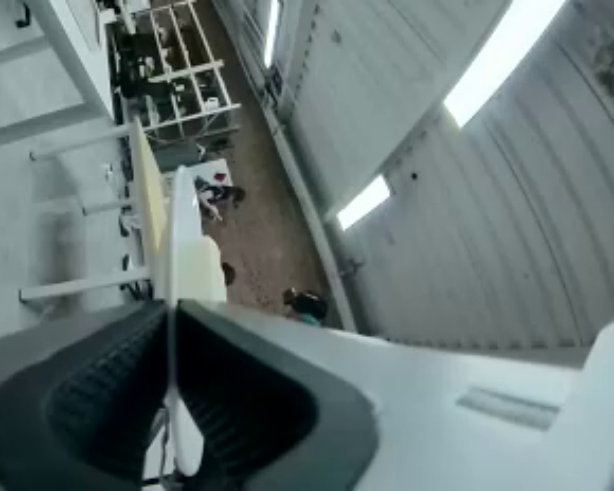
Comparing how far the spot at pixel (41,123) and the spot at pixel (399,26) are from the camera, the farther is the spot at pixel (399,26).
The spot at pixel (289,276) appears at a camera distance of 3.65 m.
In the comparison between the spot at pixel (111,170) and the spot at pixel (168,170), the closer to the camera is the spot at pixel (111,170).
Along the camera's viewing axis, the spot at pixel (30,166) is 1.10 m out.
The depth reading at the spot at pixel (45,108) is 1.27 m.
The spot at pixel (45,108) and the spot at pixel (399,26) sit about 2.27 m from each other.
